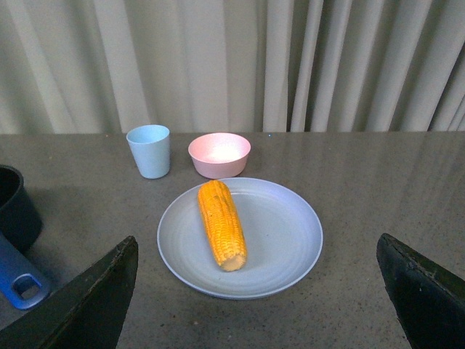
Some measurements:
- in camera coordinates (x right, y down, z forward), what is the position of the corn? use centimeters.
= -1.8, 4.6, 38.5
